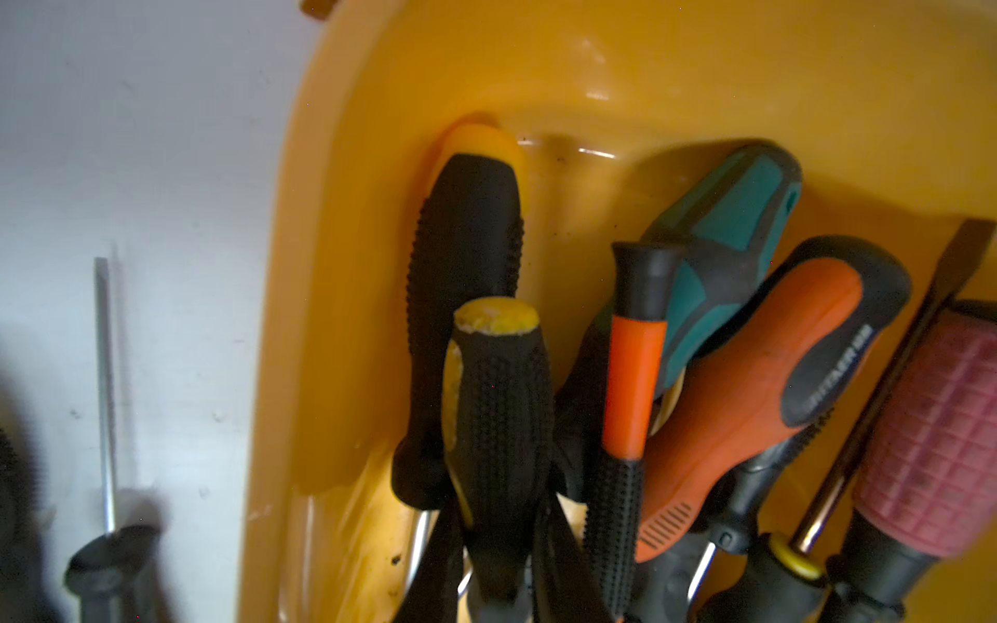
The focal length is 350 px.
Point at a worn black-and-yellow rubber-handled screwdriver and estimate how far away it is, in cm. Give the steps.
Location: (496, 416)
Edge pixels: (445, 458), (550, 458)
Size in pixels = 550 − 445 = 105 px
Real size ≈ 2.2 cm
Distance from the camera = focal length × real size ÷ size in pixels = 350 × 2.2 ÷ 105 = 7.3 cm
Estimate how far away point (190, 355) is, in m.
0.10
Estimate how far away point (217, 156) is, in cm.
9.8
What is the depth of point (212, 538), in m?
0.11
